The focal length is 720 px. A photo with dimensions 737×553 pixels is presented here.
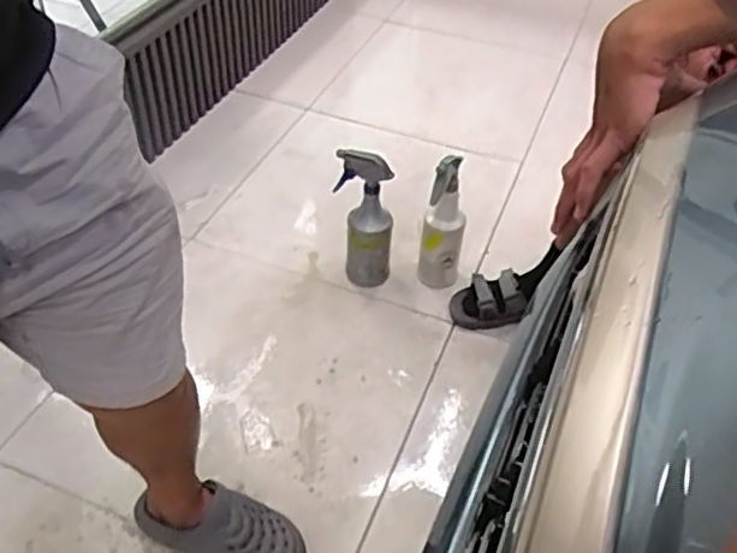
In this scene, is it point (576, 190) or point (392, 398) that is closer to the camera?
point (576, 190)

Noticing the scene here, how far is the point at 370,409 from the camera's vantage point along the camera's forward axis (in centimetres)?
128.3

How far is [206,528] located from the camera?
1033 mm

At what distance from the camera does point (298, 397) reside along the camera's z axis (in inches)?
51.47

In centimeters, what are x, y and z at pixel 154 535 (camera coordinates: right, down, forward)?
(-31.3, 37.9, 105.7)

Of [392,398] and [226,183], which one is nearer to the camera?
[392,398]

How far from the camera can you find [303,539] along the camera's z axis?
109.0cm

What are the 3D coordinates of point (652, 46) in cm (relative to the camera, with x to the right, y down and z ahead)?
(18.9, -15.3, 48.2)

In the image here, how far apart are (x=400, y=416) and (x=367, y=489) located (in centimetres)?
15.6

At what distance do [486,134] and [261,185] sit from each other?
3.408 ft

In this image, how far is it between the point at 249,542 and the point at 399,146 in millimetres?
1101

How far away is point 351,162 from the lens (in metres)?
1.374

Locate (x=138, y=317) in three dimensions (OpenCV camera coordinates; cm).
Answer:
(-21.5, 3.9, 67.7)

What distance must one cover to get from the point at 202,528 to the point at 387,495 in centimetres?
29.0

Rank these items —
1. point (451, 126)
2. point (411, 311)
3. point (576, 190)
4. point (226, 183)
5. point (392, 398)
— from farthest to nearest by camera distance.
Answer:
1. point (451, 126)
2. point (226, 183)
3. point (411, 311)
4. point (392, 398)
5. point (576, 190)

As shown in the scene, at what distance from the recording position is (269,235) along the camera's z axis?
5.261 ft

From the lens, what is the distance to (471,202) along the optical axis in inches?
72.04

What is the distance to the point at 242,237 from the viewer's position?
1582 mm

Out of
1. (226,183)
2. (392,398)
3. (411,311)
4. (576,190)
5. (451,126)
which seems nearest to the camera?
(576,190)

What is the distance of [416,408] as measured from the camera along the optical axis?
1.278m

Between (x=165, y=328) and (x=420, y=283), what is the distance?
0.886 metres

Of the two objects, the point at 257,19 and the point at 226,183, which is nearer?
the point at 226,183

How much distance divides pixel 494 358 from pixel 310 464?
397 mm
